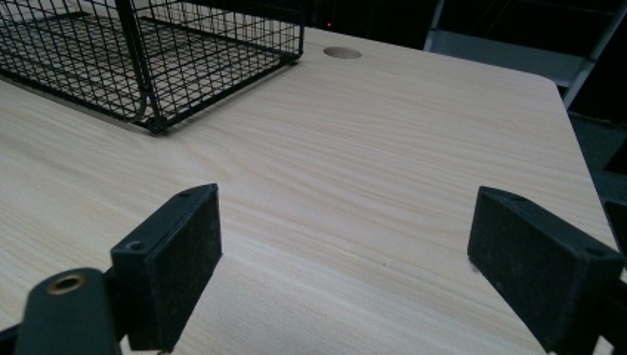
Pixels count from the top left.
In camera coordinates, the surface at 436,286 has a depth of 15 centimeters.
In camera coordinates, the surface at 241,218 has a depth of 18 centimeters.
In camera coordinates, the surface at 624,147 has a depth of 133 centimeters.
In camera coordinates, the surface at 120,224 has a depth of 17 centimeters.
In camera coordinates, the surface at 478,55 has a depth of 176 centimeters.
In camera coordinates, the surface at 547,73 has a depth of 169 centimeters.
